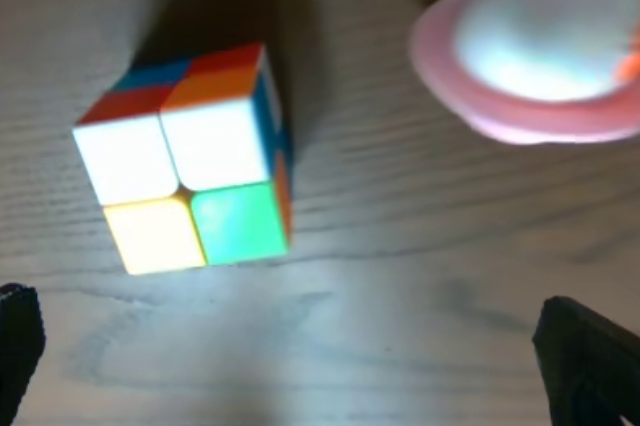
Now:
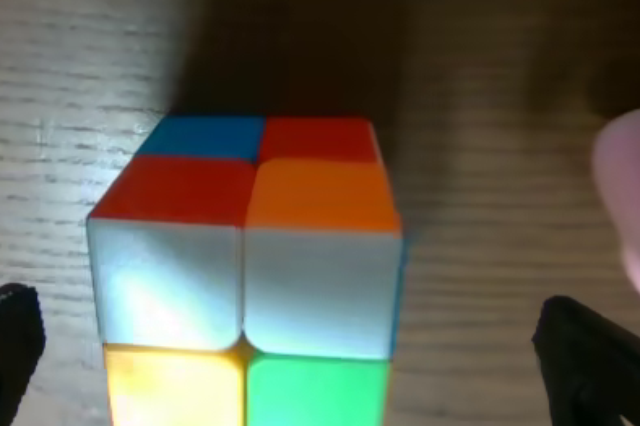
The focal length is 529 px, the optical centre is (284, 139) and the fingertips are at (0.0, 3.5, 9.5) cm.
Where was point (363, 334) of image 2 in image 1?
[248, 166]
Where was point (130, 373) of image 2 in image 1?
[123, 222]
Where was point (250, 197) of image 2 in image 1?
[167, 97]
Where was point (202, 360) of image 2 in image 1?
[162, 203]
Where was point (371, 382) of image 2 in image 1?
[266, 197]
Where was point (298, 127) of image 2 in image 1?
[213, 58]
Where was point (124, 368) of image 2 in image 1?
[118, 220]
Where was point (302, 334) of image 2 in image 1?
[214, 173]
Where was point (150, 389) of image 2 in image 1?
[137, 230]
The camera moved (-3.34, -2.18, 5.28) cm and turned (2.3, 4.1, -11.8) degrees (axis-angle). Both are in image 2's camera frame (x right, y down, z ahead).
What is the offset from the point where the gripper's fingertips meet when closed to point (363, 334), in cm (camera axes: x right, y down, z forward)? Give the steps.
Match in image 1: (248, 166)
Lens distortion: small
Corrected for the turn = (248, 166) rotated by (-2.3, -4.1, 11.8) degrees = (203, 176)
Disparity in x = 203 - 363 = -160 px
Pixels from centre = 203 - 284 = -81 px
Depth = (focal length * move right - pixels from centre * move ahead) / disparity = (529 * (-3.34) - (-81) * 5.28) / (-160) = (-1766.86 - (-427.68)) / (-160) = -1339.18 / (-160) = 8.4 cm
Right of the camera = (x - centre x) * depth / focal length = (363 - 284) * 8.4 / 529 = 1.3 cm
Down from the camera = (y - centre y) * depth / focal length = (334 - 139) * 8.4 / 529 = 3.1 cm
From the fingertips = (right, down, depth) - fingertips = (1.3, 3.1, 8.4) - (0.0, 3.5, 9.5) = (1.3, -0.4, -1.1) cm
Would closing now pinch that exact spot? yes
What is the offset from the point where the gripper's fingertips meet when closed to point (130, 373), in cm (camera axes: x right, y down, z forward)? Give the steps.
Match in image 1: (123, 222)
Lens distortion: small
Corrected for the turn = (123, 222) rotated by (-2.3, -4.1, 11.8) degrees = (63, 206)
Disparity in y = 206 - 373 = -167 px
Pixels from centre = 206 - 139 = 67 px
Depth = (focal length * move down - pixels from centre * move ahead) / disparity = (529 * (-2.18) - 67 * 5.28) / (-167) = (-1153.22 - 353.76) / (-167) = -1506.98 / (-167) = 9.0 cm
Right of the camera = (x - centre x) * depth / focal length = (130 - 284) * 9.0 / 529 = -2.6 cm
Down from the camera = (y - centre y) * depth / focal length = (373 - 139) * 9.0 / 529 = 4.0 cm
From the fingertips = (right, down, depth) - fingertips = (-2.6, 4.0, 9.0) - (0.0, 3.5, 9.5) = (-2.6, 0.5, -0.5) cm
Would closing now pinch that exact spot? maybe
